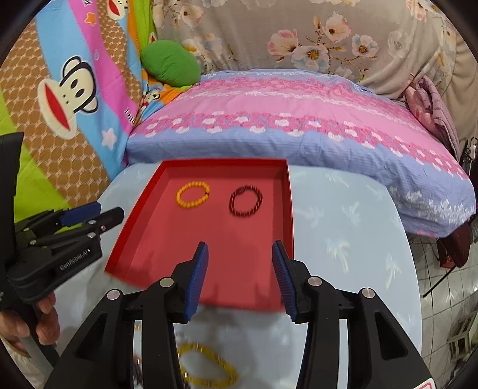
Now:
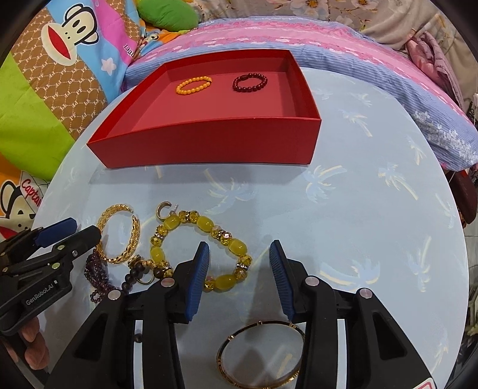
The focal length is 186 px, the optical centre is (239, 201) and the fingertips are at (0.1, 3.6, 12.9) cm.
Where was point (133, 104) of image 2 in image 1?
[137, 219]
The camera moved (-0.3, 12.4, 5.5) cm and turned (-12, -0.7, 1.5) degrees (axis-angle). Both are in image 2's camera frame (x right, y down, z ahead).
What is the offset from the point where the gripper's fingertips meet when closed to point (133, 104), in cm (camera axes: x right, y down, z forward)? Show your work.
Match in image 1: (137, 219)
Lens distortion: too large to triangulate
Depth by eye ≈ 22.1 cm
Right of the camera ≈ -16.3 cm
Down from the camera ≈ -14.8 cm
Offset = (right, down, depth) - fingertips = (-16.3, -14.8, 22.1) - (0.1, 3.6, 12.9) = (-16.4, -18.4, 9.2) cm
Between the fingers? no
